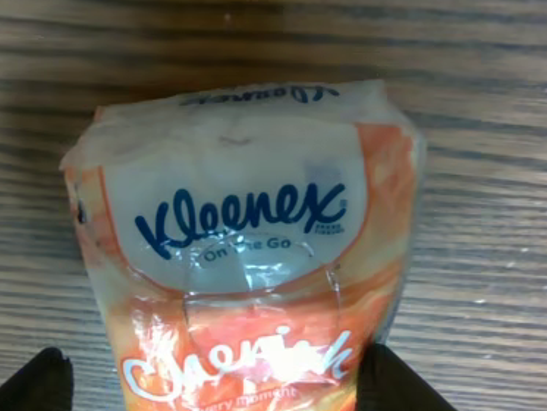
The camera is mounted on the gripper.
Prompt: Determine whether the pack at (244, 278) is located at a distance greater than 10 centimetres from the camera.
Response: no

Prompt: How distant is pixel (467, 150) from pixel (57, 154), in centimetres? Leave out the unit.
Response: 7.8

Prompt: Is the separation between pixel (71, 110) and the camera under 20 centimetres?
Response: yes

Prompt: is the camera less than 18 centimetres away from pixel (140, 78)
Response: yes

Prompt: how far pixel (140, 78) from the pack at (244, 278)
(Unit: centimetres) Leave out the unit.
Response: 4.0

